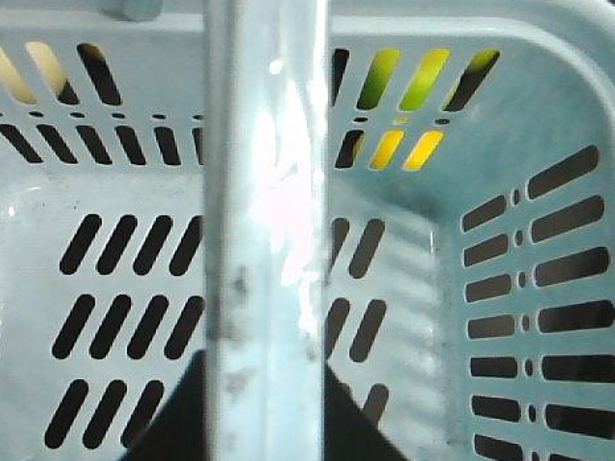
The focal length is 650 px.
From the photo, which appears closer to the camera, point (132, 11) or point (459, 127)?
point (132, 11)

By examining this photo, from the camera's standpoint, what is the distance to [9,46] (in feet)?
0.688

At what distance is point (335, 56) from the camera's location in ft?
0.754

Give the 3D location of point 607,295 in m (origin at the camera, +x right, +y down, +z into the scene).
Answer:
(0.093, 0.020, 0.214)

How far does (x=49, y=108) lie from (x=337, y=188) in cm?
15.3

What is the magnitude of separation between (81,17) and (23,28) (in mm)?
19

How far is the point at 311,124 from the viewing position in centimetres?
8.0

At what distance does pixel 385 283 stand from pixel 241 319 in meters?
0.261

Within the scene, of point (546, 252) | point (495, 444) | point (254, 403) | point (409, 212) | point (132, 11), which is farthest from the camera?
point (409, 212)

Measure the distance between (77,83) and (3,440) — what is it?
0.574 feet

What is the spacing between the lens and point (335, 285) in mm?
334

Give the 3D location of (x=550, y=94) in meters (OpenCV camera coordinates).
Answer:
(0.080, -0.045, 0.224)

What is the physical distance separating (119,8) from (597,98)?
14.9 cm

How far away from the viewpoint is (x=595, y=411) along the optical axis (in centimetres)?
23.0

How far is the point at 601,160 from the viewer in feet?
0.708

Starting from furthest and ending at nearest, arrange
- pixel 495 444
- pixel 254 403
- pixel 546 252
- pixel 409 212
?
1. pixel 409 212
2. pixel 495 444
3. pixel 546 252
4. pixel 254 403

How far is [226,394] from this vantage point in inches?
2.96

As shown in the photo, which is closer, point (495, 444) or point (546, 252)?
point (546, 252)

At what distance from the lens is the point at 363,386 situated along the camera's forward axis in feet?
1.062

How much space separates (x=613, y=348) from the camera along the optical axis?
0.213 m

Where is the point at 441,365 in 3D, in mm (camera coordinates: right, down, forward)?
(64, 66, 326)

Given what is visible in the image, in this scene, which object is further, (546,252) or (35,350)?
(35,350)
